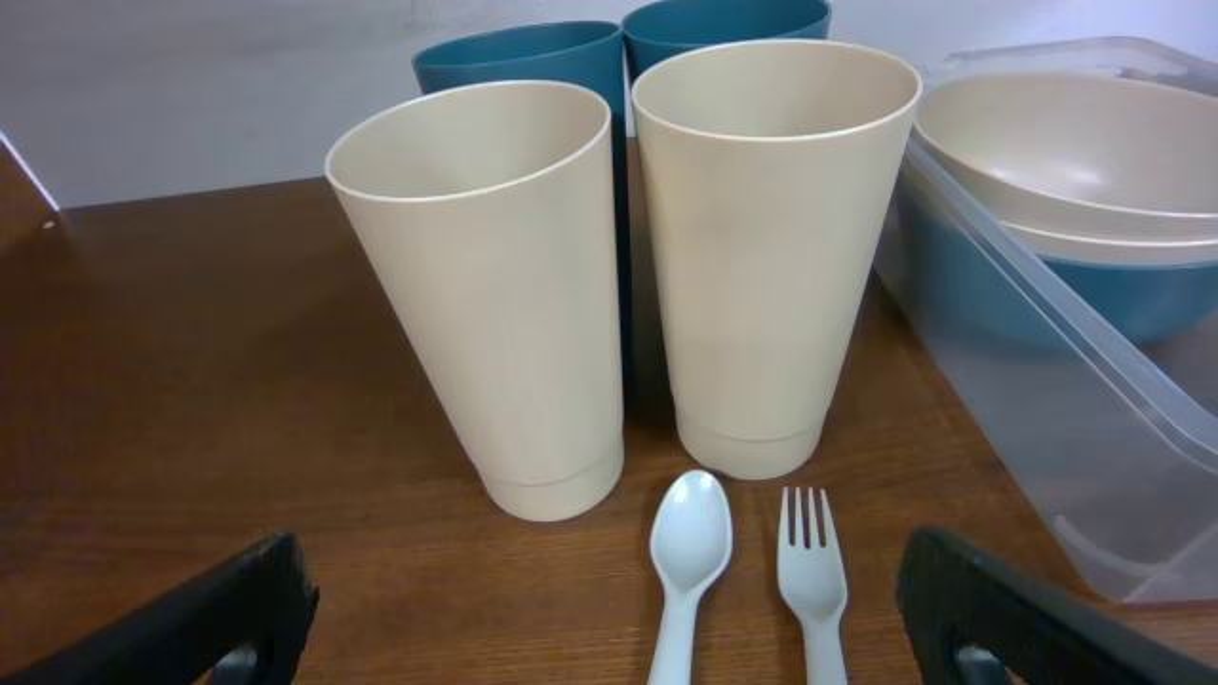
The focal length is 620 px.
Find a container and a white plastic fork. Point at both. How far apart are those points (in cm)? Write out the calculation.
Container: pixel (1093, 408), depth ≈ 20.6 cm
White plastic fork: pixel (809, 560), depth ≈ 24.5 cm
Offset across the image ≈ 10.6 cm
Depth offset = 24.5 − 20.6 = 3.9 cm
Total distance = √(offset across the image² + depth offset²) = √(10.6² + 3.9²) = 11.3 cm
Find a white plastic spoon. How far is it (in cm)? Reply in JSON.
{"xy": [691, 531], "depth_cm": 25.7}
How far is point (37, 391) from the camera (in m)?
0.395
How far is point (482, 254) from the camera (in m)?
0.174
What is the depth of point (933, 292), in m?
0.313
